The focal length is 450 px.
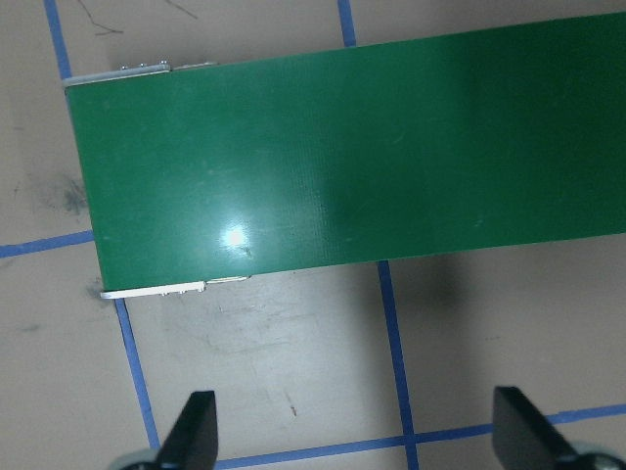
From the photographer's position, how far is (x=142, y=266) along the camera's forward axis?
33.9cm

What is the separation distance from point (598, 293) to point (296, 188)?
28.6 cm

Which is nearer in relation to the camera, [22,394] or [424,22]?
[424,22]

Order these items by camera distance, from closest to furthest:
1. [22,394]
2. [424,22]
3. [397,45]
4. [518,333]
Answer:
[397,45] < [424,22] < [518,333] < [22,394]

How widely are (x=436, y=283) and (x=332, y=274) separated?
0.308ft

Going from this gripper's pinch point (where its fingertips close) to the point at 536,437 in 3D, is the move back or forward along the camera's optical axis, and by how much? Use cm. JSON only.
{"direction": "back", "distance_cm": 4.5}

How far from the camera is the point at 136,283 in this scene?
340 mm

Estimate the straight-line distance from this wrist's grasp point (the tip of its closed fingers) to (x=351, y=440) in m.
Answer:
0.303

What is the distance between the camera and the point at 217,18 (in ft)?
1.247

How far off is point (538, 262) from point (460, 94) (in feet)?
0.571

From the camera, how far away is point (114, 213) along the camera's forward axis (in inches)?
13.22

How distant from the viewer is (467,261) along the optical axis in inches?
15.78

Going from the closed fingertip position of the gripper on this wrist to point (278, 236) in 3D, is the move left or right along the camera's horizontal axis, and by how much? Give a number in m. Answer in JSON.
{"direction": "left", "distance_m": 0.041}

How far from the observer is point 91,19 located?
0.384m

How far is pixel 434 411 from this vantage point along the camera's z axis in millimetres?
422

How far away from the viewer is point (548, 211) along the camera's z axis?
326mm

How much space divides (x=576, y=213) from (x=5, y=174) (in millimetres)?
476

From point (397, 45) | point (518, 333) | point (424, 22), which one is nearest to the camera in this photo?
point (397, 45)

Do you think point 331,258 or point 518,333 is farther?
point 518,333

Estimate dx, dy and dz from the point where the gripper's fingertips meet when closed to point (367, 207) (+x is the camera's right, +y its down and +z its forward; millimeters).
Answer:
(25, -78, 169)

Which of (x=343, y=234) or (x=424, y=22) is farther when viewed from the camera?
(x=424, y=22)

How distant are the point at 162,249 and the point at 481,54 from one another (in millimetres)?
268

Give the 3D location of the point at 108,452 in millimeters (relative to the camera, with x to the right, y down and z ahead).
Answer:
(-205, 214, 442)

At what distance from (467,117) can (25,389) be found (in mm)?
466

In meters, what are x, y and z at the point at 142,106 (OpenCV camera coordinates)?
(-0.125, -0.092, 0.324)

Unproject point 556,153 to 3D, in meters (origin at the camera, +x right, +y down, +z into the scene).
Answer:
(0.170, -0.058, 0.322)

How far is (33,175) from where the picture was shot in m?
0.405
